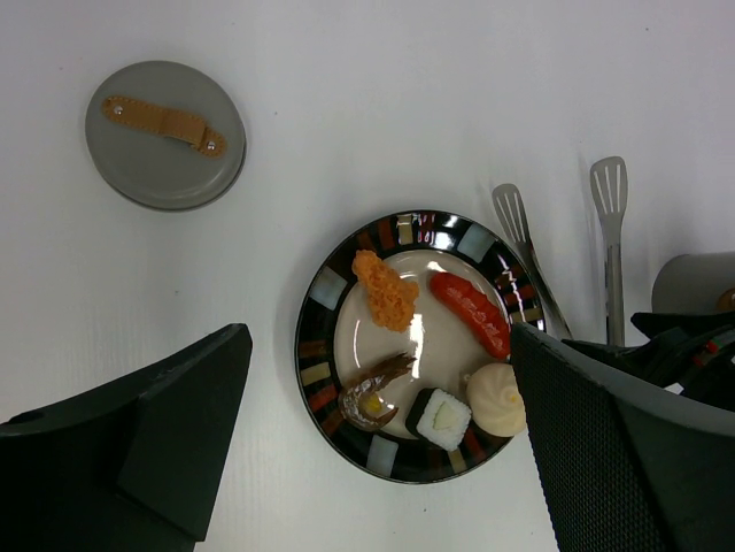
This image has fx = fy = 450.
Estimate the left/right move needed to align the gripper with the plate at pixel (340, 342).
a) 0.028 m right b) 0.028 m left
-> b) 0.028 m left
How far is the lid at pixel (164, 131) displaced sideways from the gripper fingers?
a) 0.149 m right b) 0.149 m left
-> b) 0.149 m left
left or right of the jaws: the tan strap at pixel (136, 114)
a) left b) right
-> a) left
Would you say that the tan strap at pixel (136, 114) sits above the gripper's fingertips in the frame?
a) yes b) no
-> a) yes
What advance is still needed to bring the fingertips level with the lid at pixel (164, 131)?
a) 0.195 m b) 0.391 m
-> a) 0.195 m
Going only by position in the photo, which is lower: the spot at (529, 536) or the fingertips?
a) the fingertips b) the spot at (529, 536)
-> b) the spot at (529, 536)
